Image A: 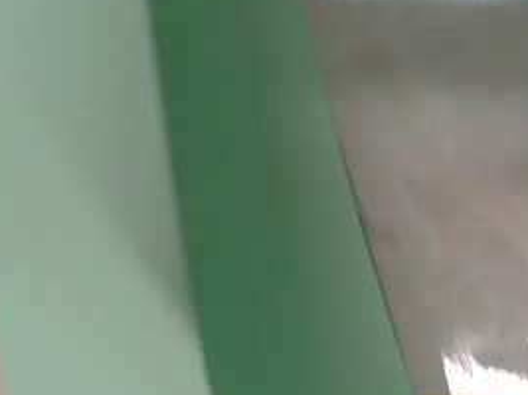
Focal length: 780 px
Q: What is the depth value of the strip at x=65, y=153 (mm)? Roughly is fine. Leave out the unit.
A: 163
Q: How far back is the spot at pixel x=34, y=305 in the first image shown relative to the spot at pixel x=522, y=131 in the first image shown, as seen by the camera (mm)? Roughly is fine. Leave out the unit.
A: 54
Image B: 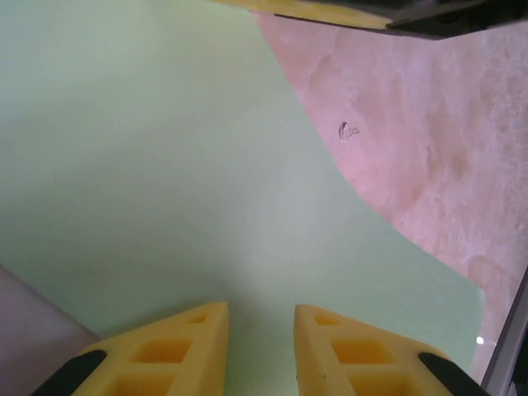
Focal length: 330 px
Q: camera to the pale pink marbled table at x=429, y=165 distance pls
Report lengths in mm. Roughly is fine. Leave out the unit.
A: 181
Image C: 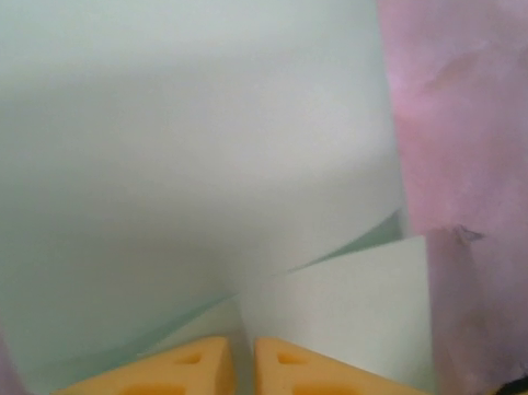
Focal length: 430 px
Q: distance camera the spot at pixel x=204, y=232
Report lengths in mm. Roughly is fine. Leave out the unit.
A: 91
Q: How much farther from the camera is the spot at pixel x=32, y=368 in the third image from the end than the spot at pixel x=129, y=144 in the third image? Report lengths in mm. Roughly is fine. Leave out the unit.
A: 102
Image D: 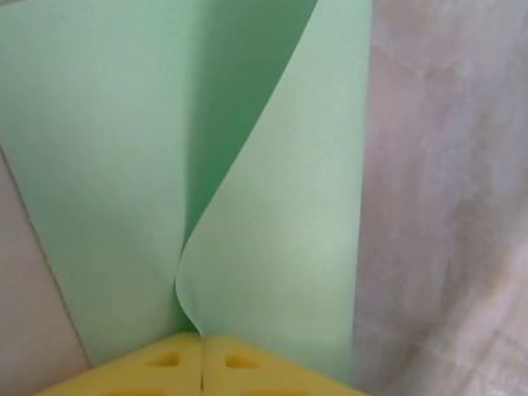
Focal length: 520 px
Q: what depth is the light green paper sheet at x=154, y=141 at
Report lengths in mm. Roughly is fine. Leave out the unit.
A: 78
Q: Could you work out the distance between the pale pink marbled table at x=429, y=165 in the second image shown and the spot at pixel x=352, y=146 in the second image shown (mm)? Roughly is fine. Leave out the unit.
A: 72
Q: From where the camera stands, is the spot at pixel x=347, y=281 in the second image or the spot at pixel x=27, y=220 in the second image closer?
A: spot at pixel x=27, y=220 in the second image
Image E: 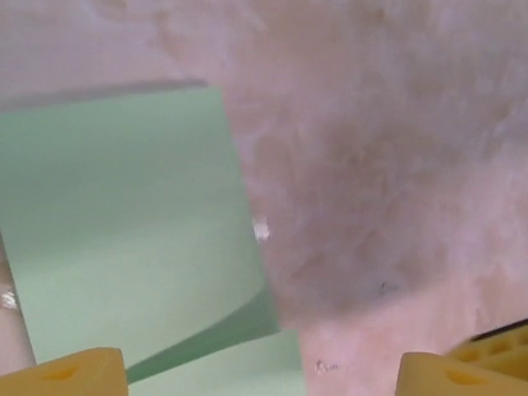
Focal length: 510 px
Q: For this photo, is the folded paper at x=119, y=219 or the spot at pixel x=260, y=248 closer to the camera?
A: folded paper at x=119, y=219
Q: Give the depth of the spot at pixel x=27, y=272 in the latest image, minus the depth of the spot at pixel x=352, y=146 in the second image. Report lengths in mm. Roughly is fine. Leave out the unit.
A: 37
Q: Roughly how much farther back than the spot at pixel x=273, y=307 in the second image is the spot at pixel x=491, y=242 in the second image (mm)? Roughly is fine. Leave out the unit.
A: 133
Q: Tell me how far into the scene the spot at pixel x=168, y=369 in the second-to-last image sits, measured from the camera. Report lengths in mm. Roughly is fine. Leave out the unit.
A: 76
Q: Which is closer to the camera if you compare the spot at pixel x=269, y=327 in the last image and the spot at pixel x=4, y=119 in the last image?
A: spot at pixel x=4, y=119 in the last image
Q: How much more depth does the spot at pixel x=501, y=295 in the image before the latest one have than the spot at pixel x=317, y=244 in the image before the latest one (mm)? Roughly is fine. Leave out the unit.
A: 119
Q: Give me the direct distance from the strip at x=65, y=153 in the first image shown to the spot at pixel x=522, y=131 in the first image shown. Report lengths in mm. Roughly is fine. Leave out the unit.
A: 91
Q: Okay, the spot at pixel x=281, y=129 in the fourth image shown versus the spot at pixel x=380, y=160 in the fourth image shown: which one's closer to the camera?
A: spot at pixel x=281, y=129 in the fourth image shown
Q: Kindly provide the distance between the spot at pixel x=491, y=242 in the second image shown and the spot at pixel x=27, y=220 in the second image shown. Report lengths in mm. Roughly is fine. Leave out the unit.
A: 287
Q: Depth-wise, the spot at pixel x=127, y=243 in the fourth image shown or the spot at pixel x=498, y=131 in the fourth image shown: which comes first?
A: spot at pixel x=127, y=243 in the fourth image shown
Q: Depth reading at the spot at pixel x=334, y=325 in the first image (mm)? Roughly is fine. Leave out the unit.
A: 148
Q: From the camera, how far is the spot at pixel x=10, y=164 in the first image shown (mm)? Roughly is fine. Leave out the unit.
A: 171
